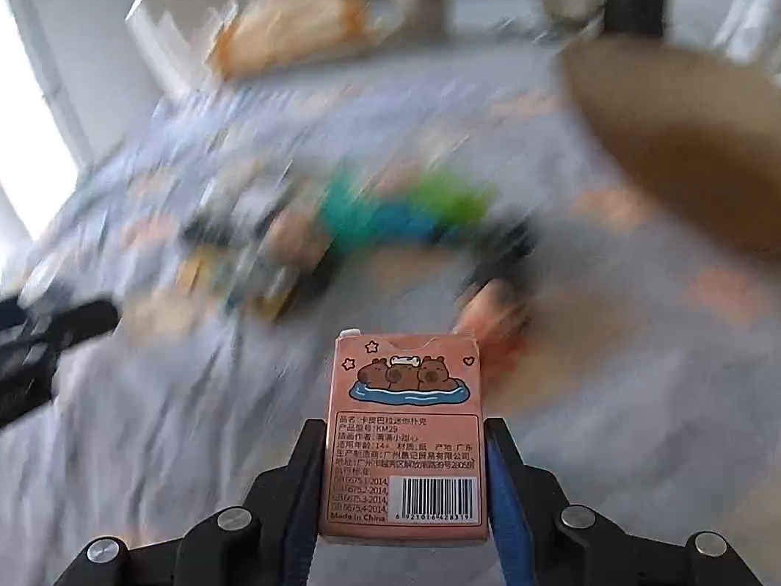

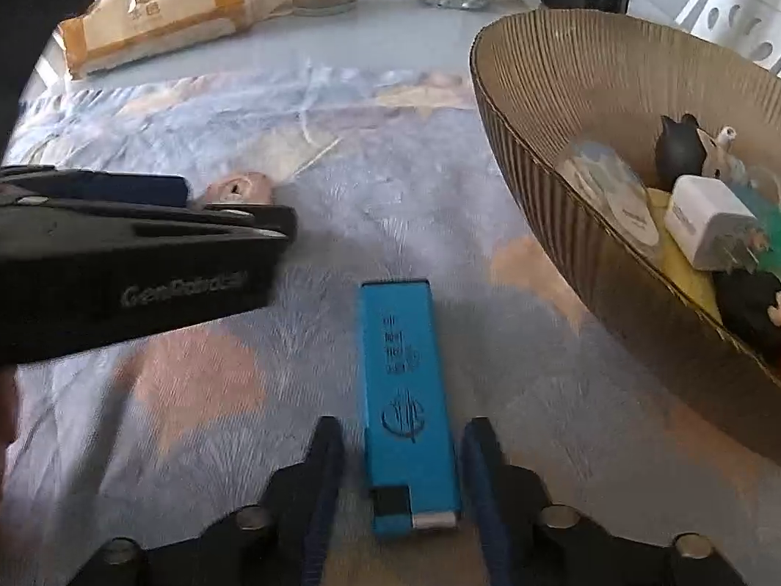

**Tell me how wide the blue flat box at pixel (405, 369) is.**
1 inch

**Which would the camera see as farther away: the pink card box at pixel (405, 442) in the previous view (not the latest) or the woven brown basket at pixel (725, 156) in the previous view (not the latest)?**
the woven brown basket

